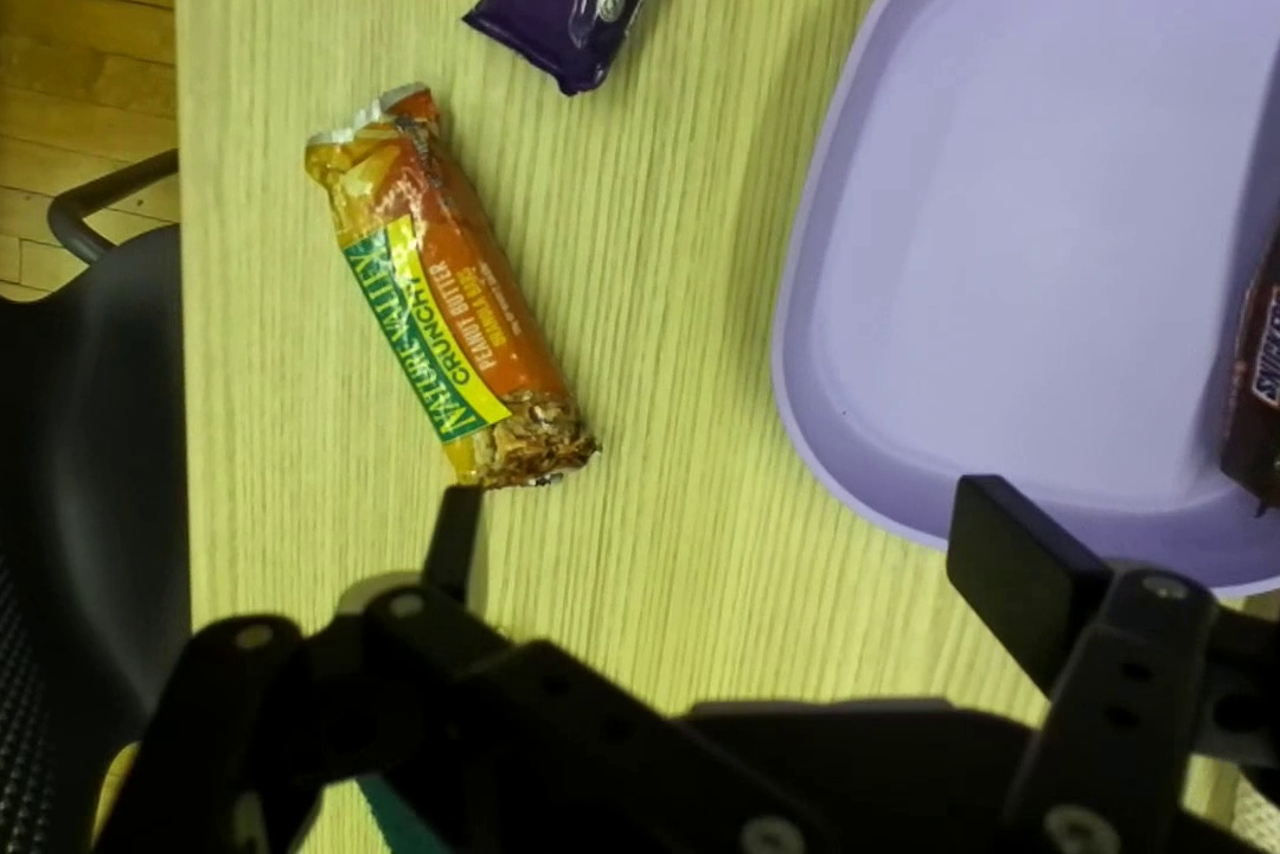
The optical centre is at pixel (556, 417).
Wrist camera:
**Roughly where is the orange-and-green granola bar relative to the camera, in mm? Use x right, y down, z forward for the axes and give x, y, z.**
(-27, -31, 254)

